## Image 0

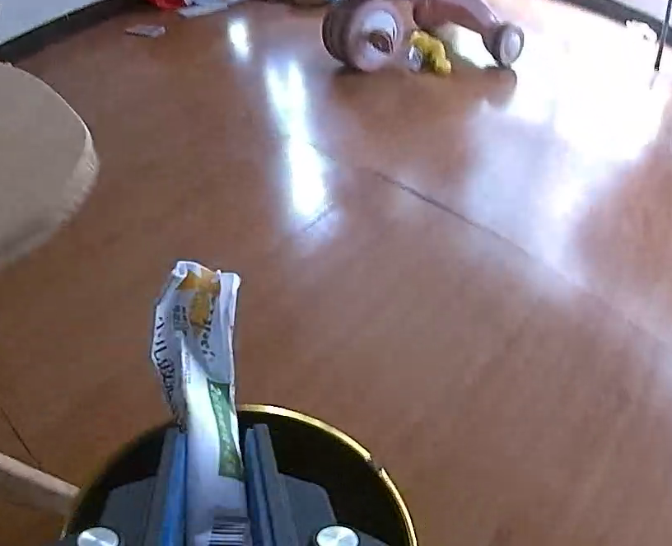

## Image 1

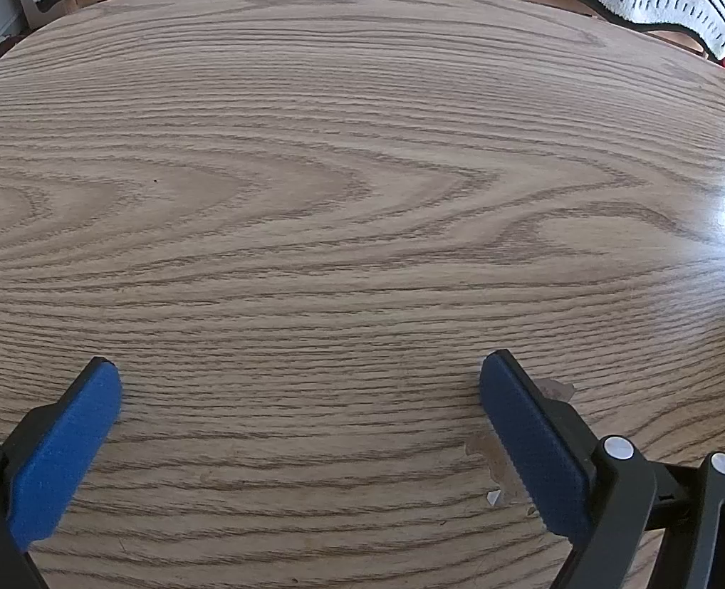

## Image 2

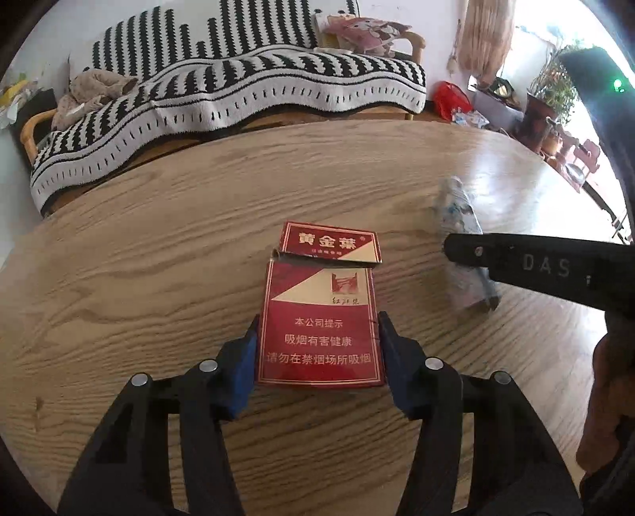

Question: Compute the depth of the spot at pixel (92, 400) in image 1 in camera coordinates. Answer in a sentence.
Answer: It's 89 mm away.

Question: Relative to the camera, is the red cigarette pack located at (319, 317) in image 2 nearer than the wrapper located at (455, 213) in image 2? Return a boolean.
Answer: True

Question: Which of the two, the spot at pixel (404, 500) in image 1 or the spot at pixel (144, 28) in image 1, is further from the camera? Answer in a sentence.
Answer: It would be the spot at pixel (144, 28) in image 1.

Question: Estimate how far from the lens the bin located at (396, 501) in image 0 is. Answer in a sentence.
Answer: The camera is 314 mm from the bin located at (396, 501) in image 0.

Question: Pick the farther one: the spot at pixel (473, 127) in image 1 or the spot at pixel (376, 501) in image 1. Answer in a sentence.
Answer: It's the spot at pixel (473, 127) in image 1.

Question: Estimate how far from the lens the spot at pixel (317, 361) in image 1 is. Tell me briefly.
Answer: Roughly 122 mm.

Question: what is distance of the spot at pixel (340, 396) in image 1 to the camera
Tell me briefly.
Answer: 118 mm.

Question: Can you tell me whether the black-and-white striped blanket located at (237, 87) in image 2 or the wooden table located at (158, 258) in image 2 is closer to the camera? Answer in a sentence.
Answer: It looks like the wooden table is nearer.

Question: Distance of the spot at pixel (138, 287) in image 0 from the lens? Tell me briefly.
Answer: Estimated at 790 mm.

